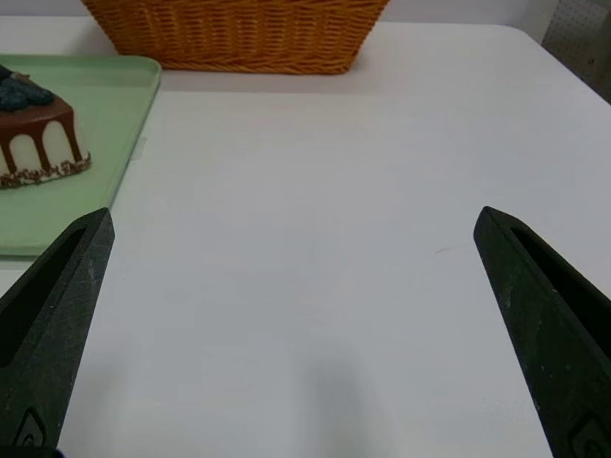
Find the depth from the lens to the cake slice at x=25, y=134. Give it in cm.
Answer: Somewhere near 27.5 centimeters.
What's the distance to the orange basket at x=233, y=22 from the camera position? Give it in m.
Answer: About 0.408 meters from the camera.
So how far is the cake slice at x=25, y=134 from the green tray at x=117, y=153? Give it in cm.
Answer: Approximately 6.6 centimeters.
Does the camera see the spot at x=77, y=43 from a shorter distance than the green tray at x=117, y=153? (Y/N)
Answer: N
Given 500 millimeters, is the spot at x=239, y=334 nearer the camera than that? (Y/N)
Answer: Y
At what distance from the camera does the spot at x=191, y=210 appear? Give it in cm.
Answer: I'd say 29.1 centimeters.
